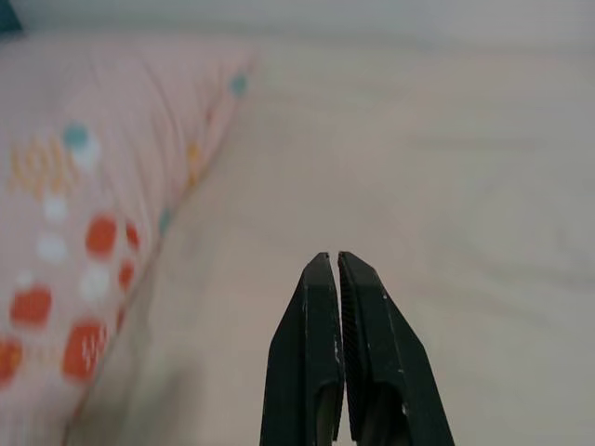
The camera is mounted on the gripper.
<question>Which is more close to camera, the spot at pixel (175, 401) or the spot at pixel (165, 288)?</question>
<answer>Going with the spot at pixel (175, 401).</answer>
<question>The spot at pixel (59, 336) is it farther from camera than the spot at pixel (395, 256)? Reply YES or NO.</question>
<answer>NO</answer>
<question>Which sits closer to the camera, the spot at pixel (57, 399) or the spot at pixel (397, 215), in this frame?</question>
<answer>the spot at pixel (57, 399)</answer>
